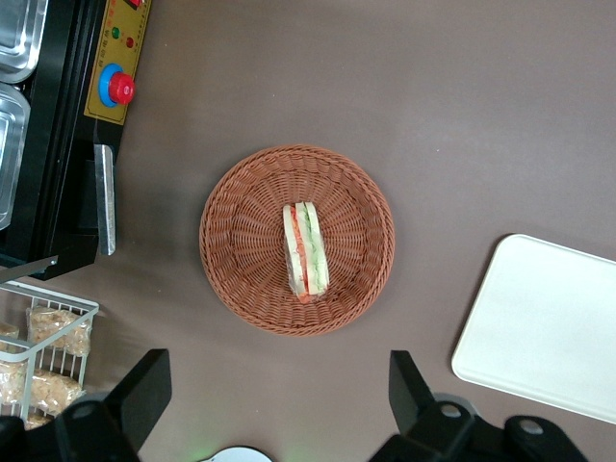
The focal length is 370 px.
The sandwich at pixel (306,251) is at a depth of 52.5 cm.
Measured left/right from the fingertips, the sandwich at pixel (306,251) sits 0.8 cm to the right.
